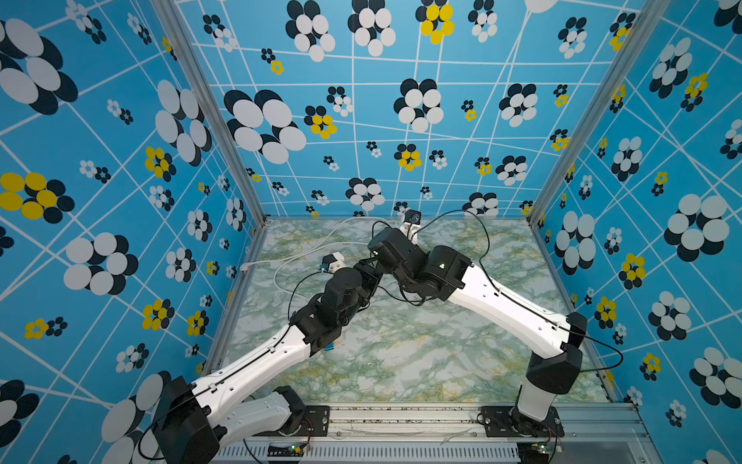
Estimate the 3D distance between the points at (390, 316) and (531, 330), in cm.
56.1
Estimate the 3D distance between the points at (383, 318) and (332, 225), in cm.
47.2
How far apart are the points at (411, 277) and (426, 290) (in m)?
0.039
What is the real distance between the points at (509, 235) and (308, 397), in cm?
94.4
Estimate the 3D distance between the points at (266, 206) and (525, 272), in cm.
107.7
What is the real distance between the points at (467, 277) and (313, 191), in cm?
86.2
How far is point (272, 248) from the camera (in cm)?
112.9
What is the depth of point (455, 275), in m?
0.469
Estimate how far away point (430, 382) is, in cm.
81.8
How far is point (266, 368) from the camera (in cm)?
46.7
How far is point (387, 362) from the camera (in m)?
0.855
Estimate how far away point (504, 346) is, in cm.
88.2
